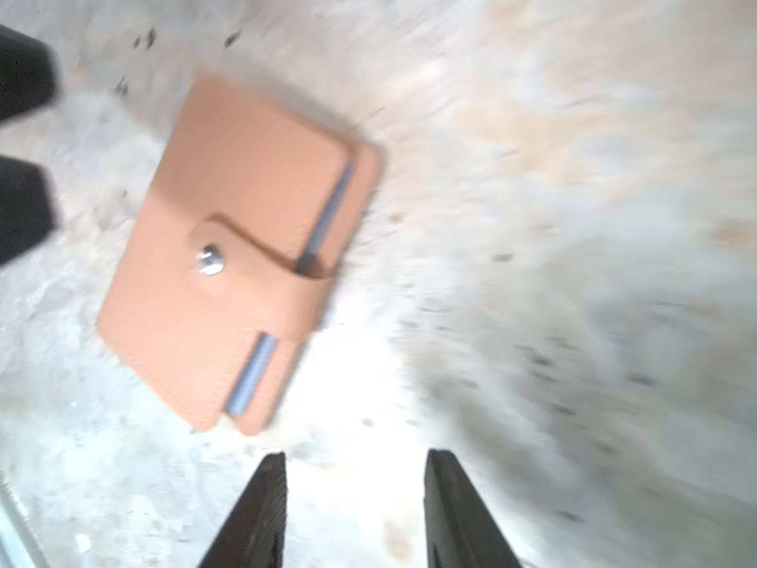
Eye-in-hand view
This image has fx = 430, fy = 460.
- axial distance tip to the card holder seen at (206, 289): 7.0 cm
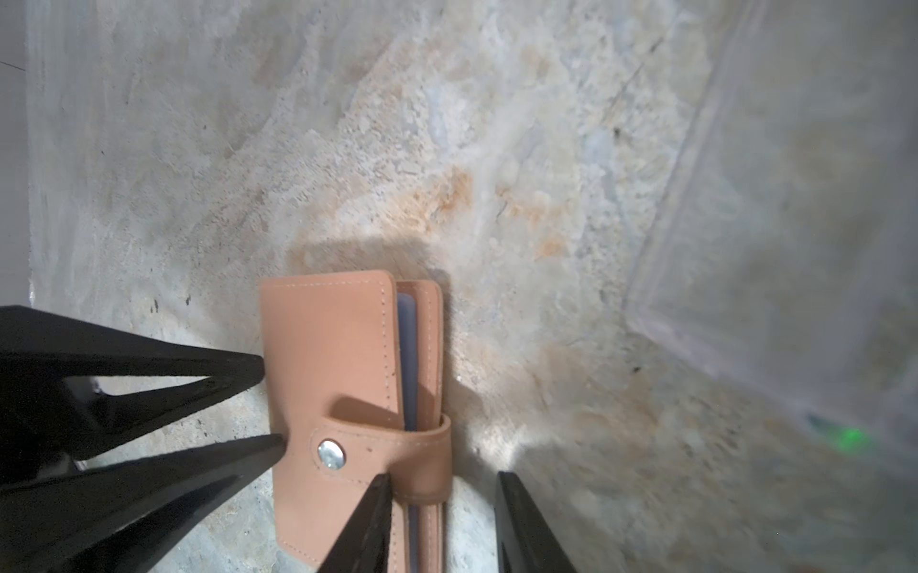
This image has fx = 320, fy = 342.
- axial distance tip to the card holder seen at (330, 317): 3.6 cm
